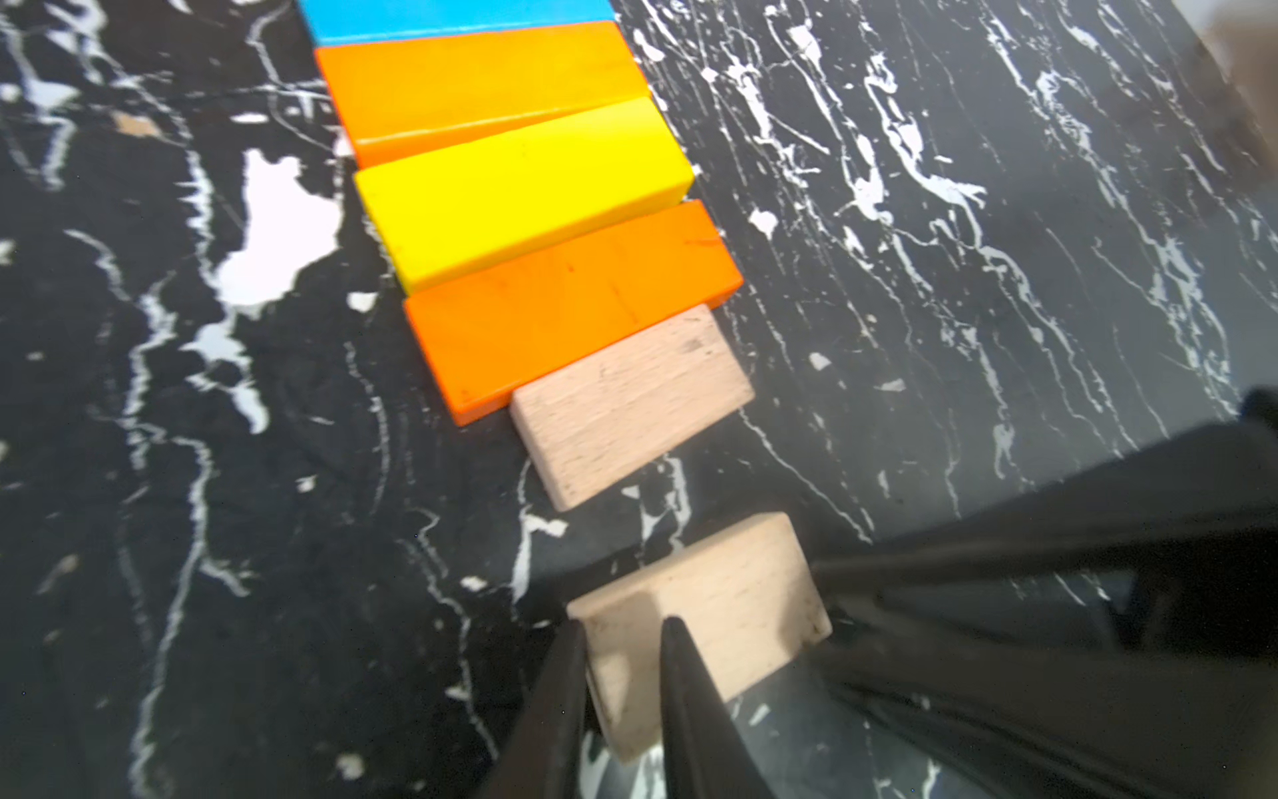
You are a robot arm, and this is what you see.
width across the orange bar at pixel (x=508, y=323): 28 mm.
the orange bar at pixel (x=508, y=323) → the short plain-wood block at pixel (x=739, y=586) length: 78 mm.
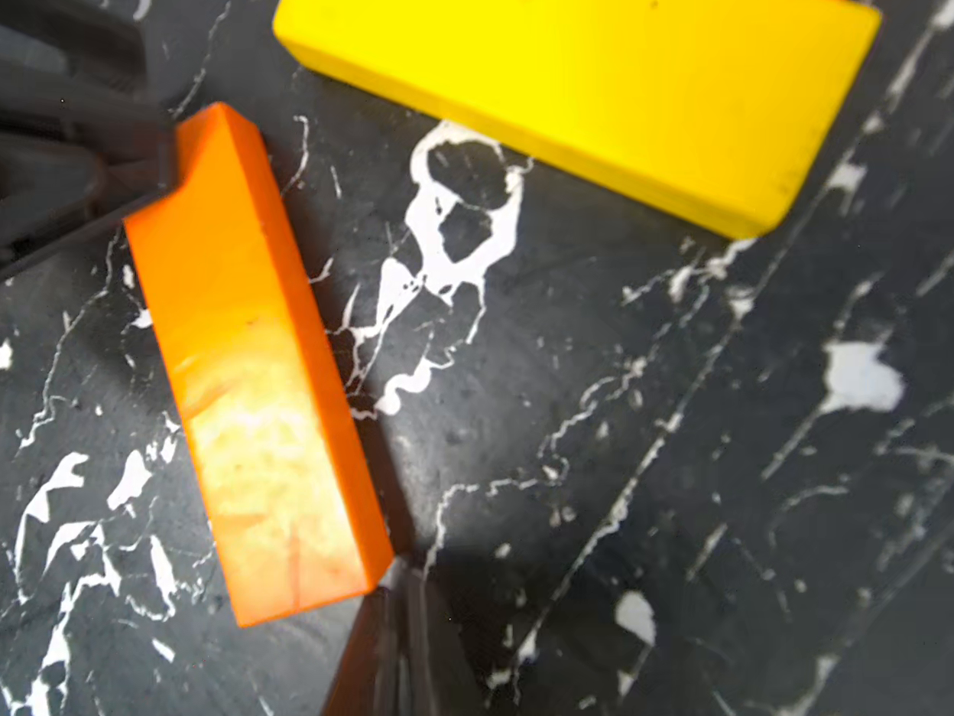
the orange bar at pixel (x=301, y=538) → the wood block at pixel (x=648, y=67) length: 92 mm.
